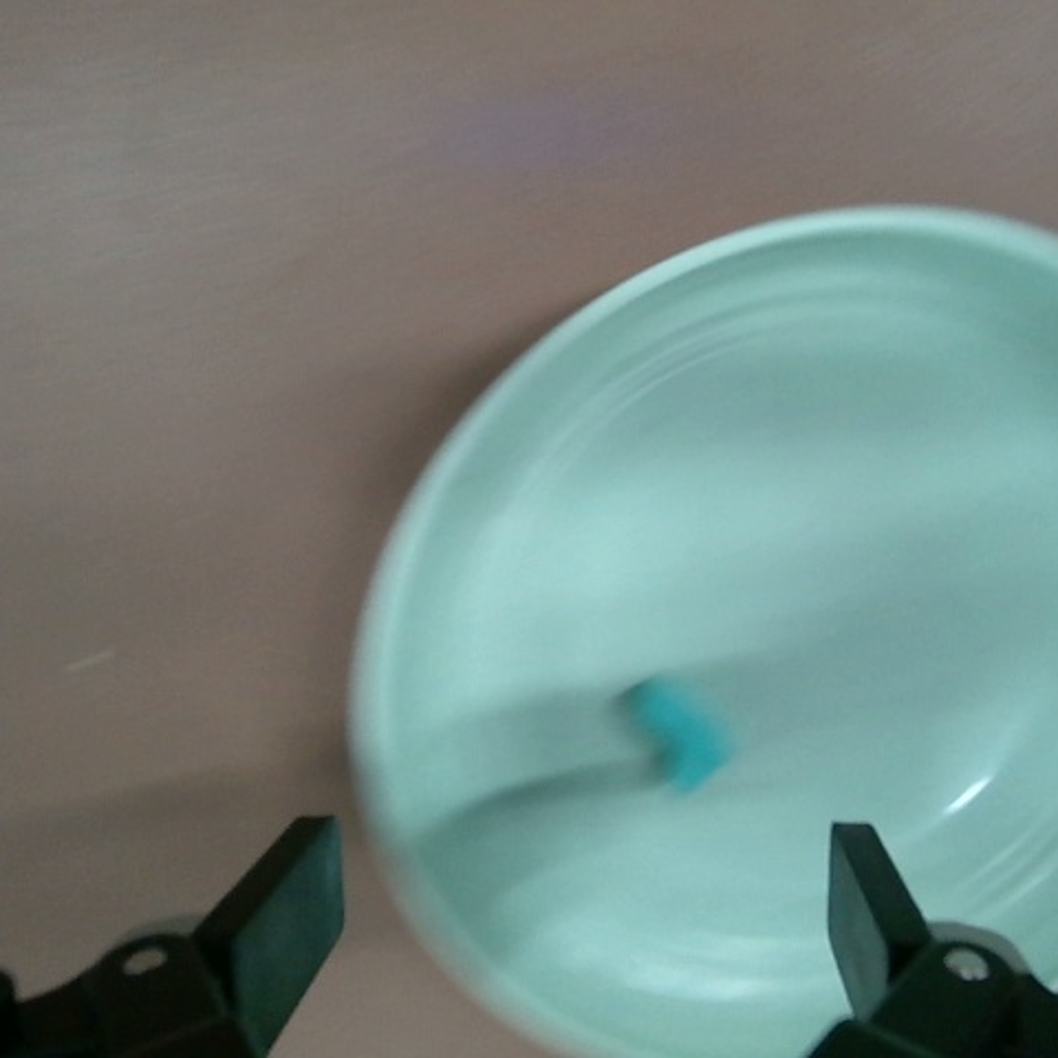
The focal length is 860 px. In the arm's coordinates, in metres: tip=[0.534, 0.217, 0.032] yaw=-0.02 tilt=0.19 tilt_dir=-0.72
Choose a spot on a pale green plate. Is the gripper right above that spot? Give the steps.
Pale green plate: pixel (900, 479)
Where the gripper would land: (580, 762)
Error right in the picture ≈ 0.074 m
Error up in the picture ≈ 0.062 m
Picture right, in the arm's axes = (cos(yaw), sin(yaw)) = (cos(-0.02), sin(-0.02)) = (1.000, -0.020)
Picture up, in the arm's axes = (-sin(yaw), cos(yaw)) = (0.020, 1.000)
Move = error right × picture right + error up × picture up = 0.074 × (1.000, -0.020) + 0.062 × (0.020, 1.000) = (0.075, 0.061) m
New position = tip + move = (0.534, 0.217) + (0.075, 0.061) = (0.609, 0.278) m
Distance to move = √(0.075² + 0.061²) = 0.097 m
Lined up (within 0.02 m)? 0.097 ≥ 0.02, so no
